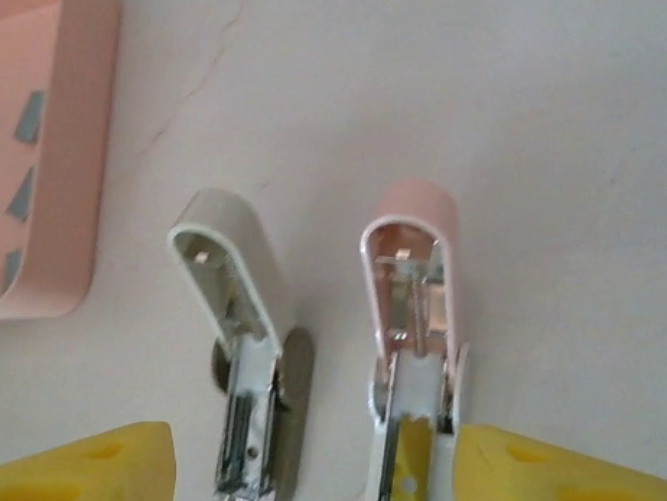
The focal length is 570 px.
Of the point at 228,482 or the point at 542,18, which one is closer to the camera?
the point at 228,482

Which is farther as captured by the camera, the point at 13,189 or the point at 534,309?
the point at 13,189

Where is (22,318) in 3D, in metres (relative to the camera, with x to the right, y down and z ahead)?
(-0.139, 0.030, 0.245)

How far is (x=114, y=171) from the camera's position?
0.251m

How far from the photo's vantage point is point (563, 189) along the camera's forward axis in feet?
0.628

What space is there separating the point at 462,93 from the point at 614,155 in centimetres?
5.6

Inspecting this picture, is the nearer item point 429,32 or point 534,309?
point 534,309

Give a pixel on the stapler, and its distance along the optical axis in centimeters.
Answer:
(413, 282), 14.8 centimeters

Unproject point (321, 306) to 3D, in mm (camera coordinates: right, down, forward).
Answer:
(-5, 20, 206)

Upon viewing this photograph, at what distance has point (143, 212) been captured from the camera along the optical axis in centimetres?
24.0

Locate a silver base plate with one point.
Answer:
(254, 378)

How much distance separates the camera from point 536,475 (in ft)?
0.241

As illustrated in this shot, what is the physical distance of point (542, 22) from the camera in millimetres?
209

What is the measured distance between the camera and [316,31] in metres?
0.237

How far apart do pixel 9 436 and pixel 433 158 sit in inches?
8.16

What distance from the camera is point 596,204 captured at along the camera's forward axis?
0.187m

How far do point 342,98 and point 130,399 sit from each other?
0.476 feet

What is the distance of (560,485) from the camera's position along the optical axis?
2.80 inches

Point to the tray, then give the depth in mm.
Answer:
(93,119), 244 mm

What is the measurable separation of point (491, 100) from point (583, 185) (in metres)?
0.045
